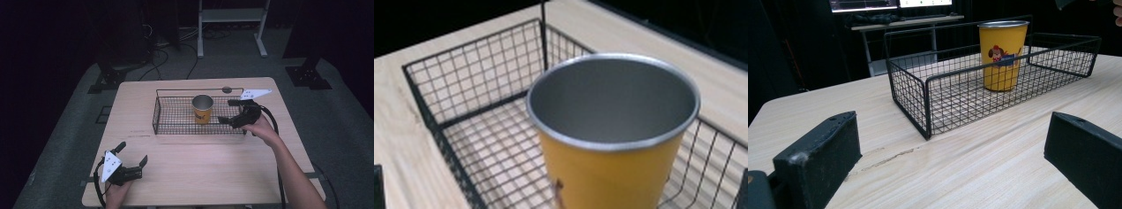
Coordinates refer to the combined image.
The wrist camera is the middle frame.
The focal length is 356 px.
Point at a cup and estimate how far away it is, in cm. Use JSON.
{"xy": [613, 150], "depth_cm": 15.1}
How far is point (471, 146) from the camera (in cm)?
34.5
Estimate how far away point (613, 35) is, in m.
0.484
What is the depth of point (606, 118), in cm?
23.7
